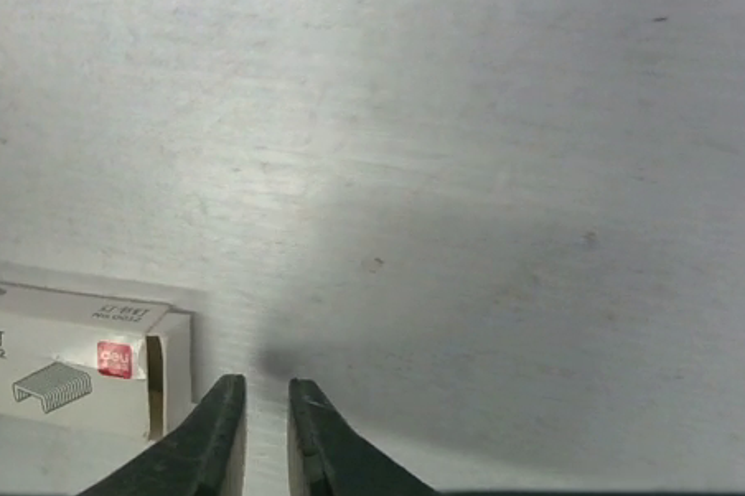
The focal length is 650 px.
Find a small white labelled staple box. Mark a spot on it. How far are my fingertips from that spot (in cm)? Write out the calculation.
Where the fingertips would meet: pixel (265, 392), depth ≈ 14.9 cm
Small white labelled staple box: pixel (74, 361), depth ≈ 15.4 cm
Ahead = object depth - fingertip depth = 15.4 - 14.9 = 0.5 cm
Right of the fingertips ≈ -4.6 cm
Down from the fingertips ≈ -0.7 cm
Total distance = √(ahead² + right² + down²) = √(0.5² + (-4.6)² + (-0.7)²) = 4.7 cm
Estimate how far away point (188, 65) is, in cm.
13.3
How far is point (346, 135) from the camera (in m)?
0.131
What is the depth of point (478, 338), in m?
0.142
